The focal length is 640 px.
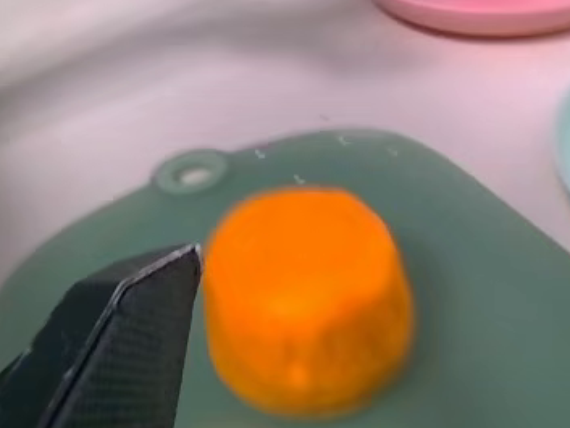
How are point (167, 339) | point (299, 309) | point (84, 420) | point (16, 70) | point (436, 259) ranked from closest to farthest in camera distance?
point (84, 420) < point (167, 339) < point (299, 309) < point (436, 259) < point (16, 70)

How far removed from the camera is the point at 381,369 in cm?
18.2

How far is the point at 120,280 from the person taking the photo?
78 millimetres

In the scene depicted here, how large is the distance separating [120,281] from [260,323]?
9.8 centimetres

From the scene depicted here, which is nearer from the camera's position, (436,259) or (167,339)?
(167,339)

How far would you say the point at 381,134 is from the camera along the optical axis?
12.31 inches

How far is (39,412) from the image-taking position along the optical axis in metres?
0.061

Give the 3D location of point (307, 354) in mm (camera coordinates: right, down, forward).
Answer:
(6, 38, 172)

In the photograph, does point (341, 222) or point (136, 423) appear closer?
point (136, 423)

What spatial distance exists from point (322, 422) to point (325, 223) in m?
0.063

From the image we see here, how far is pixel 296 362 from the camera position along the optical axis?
0.569 feet

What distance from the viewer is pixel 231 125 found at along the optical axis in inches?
13.48

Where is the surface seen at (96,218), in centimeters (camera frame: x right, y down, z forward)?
(-8.3, 0.2, 29.7)

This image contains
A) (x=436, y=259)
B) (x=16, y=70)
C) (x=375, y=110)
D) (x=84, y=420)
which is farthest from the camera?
(x=16, y=70)

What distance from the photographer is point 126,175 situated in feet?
1.056

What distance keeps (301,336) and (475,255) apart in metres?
0.100

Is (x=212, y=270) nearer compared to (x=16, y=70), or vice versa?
(x=212, y=270)

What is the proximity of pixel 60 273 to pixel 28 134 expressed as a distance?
126 millimetres

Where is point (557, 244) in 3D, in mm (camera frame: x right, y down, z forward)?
(106, 12, 238)

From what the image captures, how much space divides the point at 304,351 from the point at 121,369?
10.4 cm

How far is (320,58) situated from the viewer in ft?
1.274

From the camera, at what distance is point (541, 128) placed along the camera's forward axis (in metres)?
0.298

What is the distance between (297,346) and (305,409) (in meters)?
0.023
